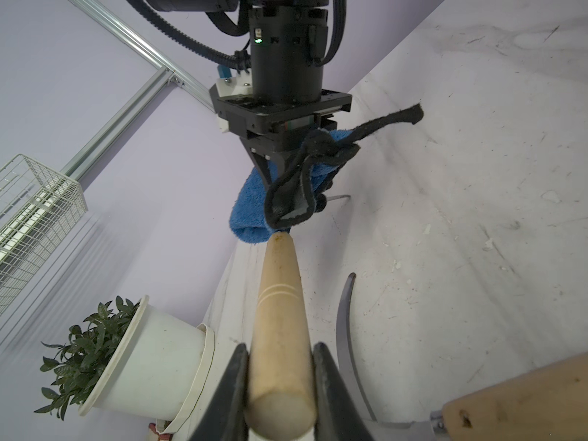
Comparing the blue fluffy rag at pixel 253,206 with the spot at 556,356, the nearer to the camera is the spot at 556,356.
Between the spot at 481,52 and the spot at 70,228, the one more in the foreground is the spot at 481,52.
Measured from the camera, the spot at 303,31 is 0.163 metres away.
